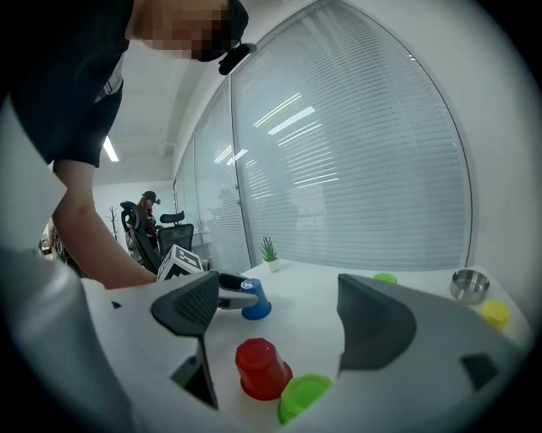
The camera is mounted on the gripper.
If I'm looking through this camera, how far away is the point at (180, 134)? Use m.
2.21 m.
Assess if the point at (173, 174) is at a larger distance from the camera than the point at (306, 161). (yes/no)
Yes.
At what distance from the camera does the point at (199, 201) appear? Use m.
1.48 m.
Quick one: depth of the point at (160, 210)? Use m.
3.10 m.
